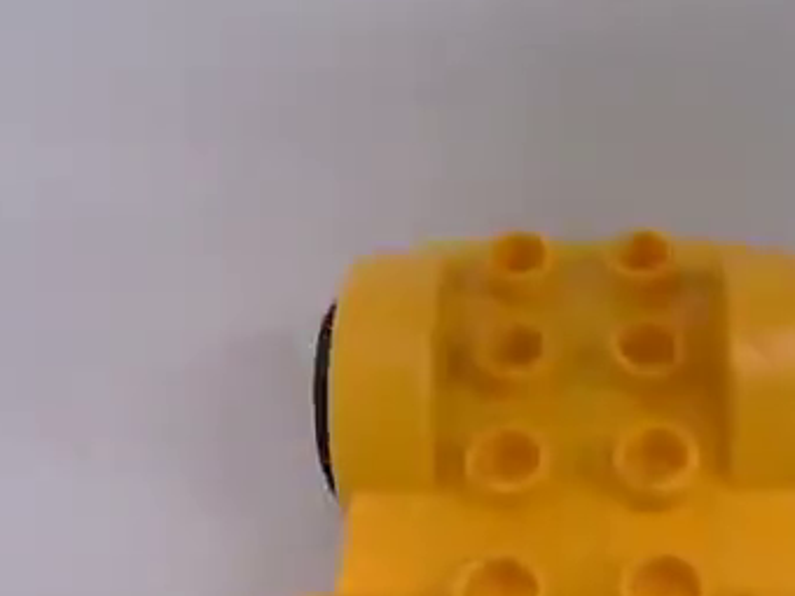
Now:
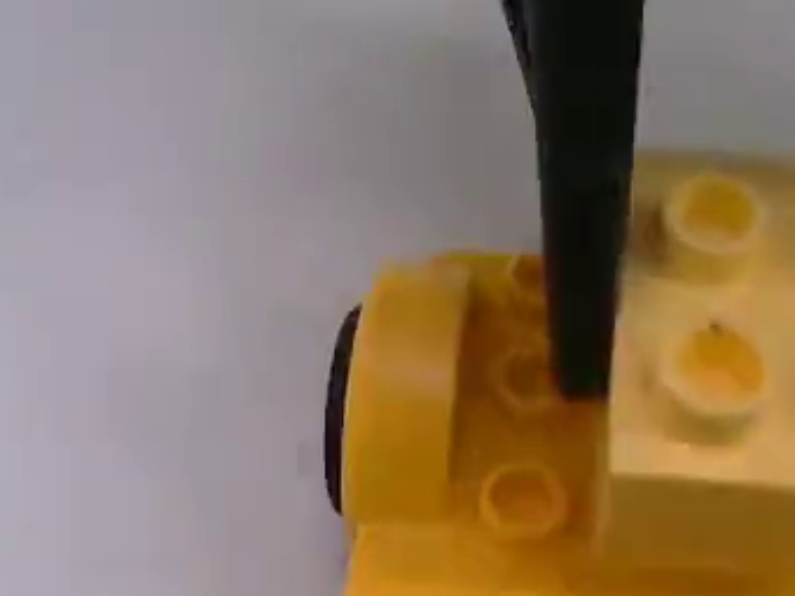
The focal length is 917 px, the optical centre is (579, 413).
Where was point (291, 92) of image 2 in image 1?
[406, 110]
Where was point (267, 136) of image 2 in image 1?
[379, 146]
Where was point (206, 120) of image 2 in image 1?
[329, 132]
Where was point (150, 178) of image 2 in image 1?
[274, 179]
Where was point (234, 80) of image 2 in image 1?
[359, 100]
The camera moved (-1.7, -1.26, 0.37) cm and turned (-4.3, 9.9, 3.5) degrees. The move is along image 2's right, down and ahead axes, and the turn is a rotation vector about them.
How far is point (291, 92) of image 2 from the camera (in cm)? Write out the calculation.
Same point in image 1: (406, 110)
Lens distortion: small
Corrected for the turn = (406, 110) rotated by (4.3, -9.9, -3.5) degrees = (204, 30)
Shift in x = 204 - 291 = -87 px
Pixels from centre = 204 - 579 = -375 px
Depth = (focal length * move right - pixels from centre * move ahead) / shift = (917 * (-1.7) - (-375) * 0.37) / (-87) = (-1558.9 - (-138.75)) / (-87) = -1420.15 / (-87) = 16.3 cm
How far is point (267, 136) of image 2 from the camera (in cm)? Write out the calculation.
Same point in image 1: (379, 146)
Lens distortion: small
Corrected for the turn = (379, 146) rotated by (4.3, -9.9, -3.5) degrees = (177, 70)
Shift in x = 177 - 267 = -90 px
Pixels from centre = 177 - 579 = -402 px
Depth = (focal length * move right - pixels from centre * move ahead) / shift = (917 * (-1.7) - (-402) * 0.37) / (-90) = (-1558.9 - (-148.74)) / (-90) = -1410.16 / (-90) = 15.7 cm
